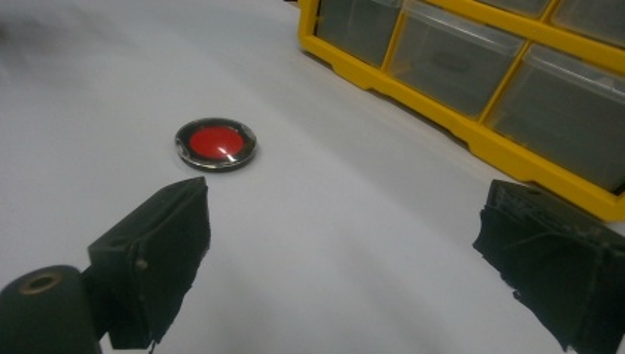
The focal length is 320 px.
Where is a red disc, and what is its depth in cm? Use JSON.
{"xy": [215, 142], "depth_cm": 24.7}
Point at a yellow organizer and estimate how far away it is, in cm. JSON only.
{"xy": [504, 70], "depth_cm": 27.9}
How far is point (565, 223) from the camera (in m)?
0.07
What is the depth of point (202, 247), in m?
0.08
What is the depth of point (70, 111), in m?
0.26
